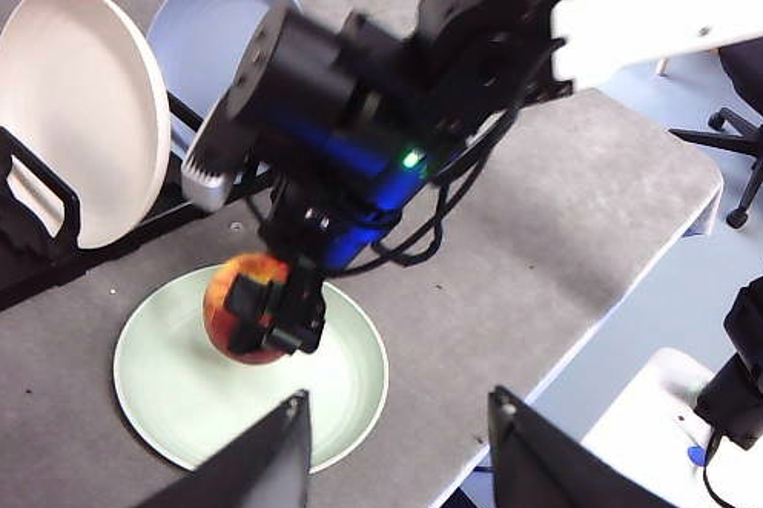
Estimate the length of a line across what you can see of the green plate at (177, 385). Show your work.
Actual size: about 20.2 cm
Edges: (112, 365), (387, 371)
Size in pixels = sqrt((387 - 112)^2 + (371 - 365)^2) = 275 px
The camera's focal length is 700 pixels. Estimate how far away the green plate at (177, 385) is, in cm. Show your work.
Distance from the camera = focal length * actual size / size in pixels = 700 * 20.2 / 275 = 51.4 cm
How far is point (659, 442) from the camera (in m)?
0.61
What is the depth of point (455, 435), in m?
0.55
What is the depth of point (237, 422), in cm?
50.8
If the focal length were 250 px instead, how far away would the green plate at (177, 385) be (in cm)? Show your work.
Distance from the camera = focal length * actual size / size in pixels = 250 * 20.2 / 275 = 18.4 cm
